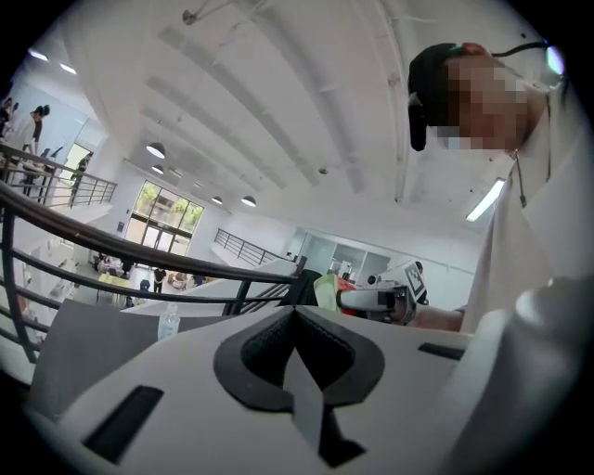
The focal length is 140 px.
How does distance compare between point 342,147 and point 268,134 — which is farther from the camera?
point 268,134

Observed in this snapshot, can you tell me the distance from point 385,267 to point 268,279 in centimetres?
458.8

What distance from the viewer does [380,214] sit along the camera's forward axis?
328.5cm

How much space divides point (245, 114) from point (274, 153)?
4.340 feet

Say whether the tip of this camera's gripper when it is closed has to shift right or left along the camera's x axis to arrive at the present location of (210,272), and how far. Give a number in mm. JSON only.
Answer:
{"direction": "left", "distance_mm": 479}

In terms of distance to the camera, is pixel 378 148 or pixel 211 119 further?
pixel 211 119

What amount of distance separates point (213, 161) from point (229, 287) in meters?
4.575

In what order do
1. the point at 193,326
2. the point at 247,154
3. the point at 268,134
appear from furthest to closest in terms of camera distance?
the point at 247,154, the point at 268,134, the point at 193,326

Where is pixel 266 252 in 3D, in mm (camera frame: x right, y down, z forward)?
(-983, 600, 5072)

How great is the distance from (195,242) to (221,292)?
17.031 feet

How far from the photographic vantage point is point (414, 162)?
1811 mm

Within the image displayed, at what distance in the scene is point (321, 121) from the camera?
2001 mm

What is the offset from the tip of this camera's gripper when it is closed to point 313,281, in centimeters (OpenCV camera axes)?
(17.0, 35.7, 112.1)

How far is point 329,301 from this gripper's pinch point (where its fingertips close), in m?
0.091

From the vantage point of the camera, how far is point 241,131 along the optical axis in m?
3.061

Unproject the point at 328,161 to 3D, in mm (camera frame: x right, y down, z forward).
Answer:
(876, -1902, 3265)

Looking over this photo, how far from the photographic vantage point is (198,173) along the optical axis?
503.4 centimetres

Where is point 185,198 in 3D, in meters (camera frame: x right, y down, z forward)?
(-5.098, -1.771, 5.530)

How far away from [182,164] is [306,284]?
259.78 inches

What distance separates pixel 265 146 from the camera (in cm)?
343.2

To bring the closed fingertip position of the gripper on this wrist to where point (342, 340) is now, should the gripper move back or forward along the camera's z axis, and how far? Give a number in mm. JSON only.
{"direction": "back", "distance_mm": 56}

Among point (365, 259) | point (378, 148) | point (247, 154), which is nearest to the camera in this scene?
point (378, 148)

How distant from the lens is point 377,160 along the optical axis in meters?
2.480

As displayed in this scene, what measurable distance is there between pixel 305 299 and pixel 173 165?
6.759 m

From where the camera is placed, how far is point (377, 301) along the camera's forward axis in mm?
173

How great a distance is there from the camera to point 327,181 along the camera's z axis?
13.459 ft

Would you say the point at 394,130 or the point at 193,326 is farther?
the point at 394,130
